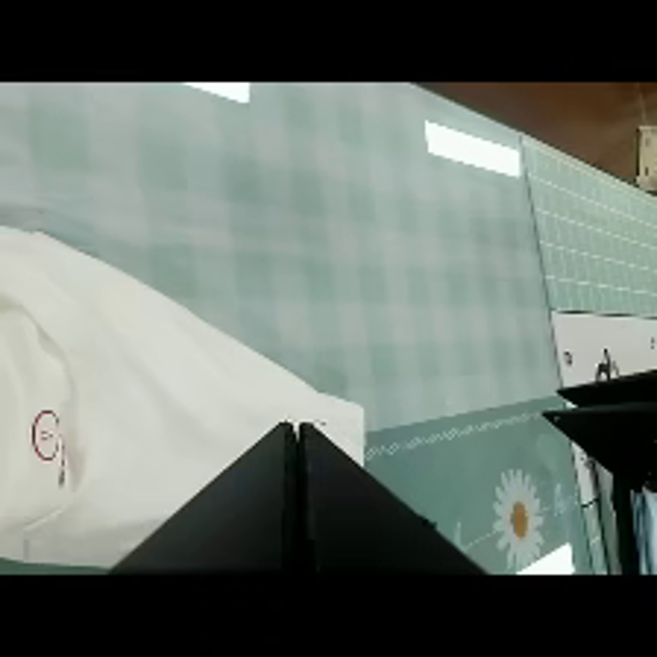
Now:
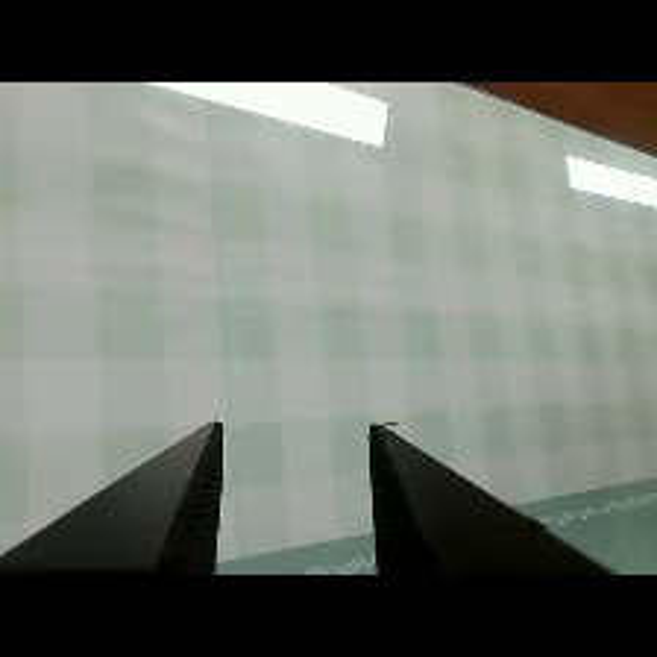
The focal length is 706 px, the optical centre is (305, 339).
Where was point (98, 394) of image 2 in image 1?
out of view
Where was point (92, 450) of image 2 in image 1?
out of view
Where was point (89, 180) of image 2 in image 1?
out of view
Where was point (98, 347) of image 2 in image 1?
out of view
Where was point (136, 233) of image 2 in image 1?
out of view
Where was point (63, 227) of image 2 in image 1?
out of view
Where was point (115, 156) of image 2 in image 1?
out of view
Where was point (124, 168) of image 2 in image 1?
out of view
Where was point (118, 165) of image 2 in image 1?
out of view
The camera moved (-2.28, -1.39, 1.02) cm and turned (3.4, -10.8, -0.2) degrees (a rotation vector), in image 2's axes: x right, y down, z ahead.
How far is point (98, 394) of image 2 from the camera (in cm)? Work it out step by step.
Same point in image 1: out of view, so can't triangulate
Estimated depth ~ 37.7 cm
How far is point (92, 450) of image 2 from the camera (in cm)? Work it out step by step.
Same point in image 1: out of view, so can't triangulate
Estimated depth ~ 36.9 cm
